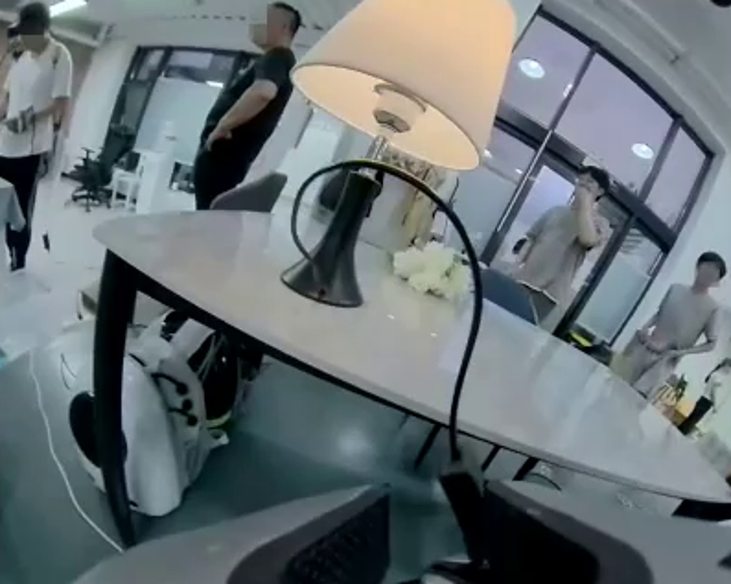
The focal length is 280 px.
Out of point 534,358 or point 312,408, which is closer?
point 534,358

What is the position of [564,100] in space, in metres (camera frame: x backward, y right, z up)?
(-2.736, 2.327, 2.627)

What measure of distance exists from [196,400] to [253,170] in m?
2.94

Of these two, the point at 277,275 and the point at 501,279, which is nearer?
the point at 277,275

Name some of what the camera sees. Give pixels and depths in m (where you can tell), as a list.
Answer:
- lit lamp (404, 45)
- pale table (579, 404): 0.285 m
- black cord (459, 382)

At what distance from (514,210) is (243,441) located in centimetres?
360.6

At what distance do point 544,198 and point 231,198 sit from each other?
11.645 feet

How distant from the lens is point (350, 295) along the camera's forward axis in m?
0.31

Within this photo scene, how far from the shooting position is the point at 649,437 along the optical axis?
260mm

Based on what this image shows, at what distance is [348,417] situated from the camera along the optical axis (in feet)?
3.73

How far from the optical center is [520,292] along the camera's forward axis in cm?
118.8

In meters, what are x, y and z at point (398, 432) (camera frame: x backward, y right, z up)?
(-1.139, 0.130, -0.625)

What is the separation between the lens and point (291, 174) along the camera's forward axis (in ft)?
9.65

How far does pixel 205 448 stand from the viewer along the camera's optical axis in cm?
67.1

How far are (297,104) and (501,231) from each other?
108.34 inches

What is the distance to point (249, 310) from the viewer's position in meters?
0.23

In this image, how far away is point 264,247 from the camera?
40.8cm

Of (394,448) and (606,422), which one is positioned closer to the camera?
(606,422)
